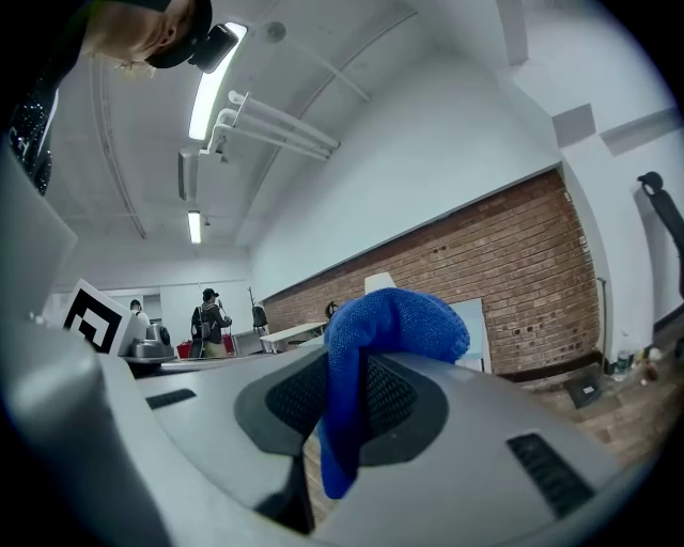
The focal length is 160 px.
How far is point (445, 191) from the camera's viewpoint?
1.020m

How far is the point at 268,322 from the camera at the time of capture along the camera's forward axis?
403.4cm

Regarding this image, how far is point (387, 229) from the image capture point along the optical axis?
4.539 ft

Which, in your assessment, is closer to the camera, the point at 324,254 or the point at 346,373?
the point at 346,373

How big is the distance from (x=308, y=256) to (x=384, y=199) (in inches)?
52.12

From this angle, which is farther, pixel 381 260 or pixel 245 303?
pixel 245 303

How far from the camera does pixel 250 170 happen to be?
2207mm

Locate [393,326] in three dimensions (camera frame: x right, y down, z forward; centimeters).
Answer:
(3.1, 3.6, 9.5)

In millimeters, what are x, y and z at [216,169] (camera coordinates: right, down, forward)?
(-1595, -1232, 1513)

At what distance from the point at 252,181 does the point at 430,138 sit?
2749 millimetres

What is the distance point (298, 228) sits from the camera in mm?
2405

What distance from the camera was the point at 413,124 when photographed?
3.594 ft

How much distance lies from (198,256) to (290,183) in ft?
10.741

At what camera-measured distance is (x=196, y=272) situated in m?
3.306

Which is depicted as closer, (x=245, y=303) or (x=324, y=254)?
(x=324, y=254)

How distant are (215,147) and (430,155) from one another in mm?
2160

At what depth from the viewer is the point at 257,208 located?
9.864 ft
